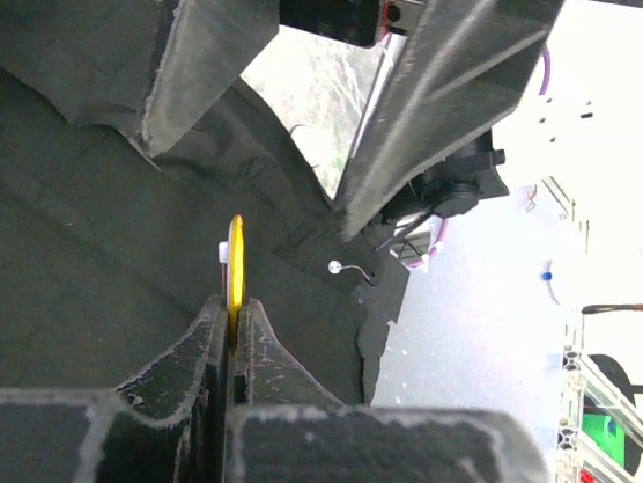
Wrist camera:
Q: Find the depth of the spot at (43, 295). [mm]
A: 297 mm
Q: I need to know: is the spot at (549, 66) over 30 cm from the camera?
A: Yes
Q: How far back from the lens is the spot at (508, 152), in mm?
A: 432 mm
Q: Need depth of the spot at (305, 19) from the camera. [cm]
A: 17.9 cm
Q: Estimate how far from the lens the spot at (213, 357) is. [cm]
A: 9.5 cm
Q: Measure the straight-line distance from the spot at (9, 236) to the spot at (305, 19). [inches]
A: 9.1 in
